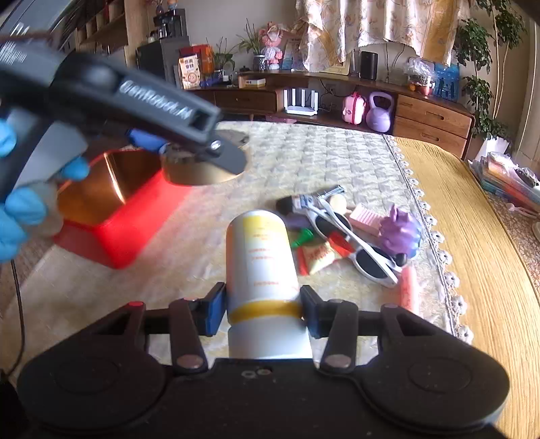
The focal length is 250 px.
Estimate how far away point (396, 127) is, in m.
1.33
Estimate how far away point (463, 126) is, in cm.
105.9
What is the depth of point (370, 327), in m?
0.08
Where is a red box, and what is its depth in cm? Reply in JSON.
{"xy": [108, 206], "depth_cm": 37.0}
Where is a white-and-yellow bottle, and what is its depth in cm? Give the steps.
Pixel: (262, 266)
Edges: (226, 286), (298, 283)
Apparent span = √((298 - 226)² + (286 - 283)²) = 72 px
Physical span ≈ 3.6 cm
Distance from the camera = focal length · physical span / apparent span = 250 · 3.6 / 72 = 12.5 cm
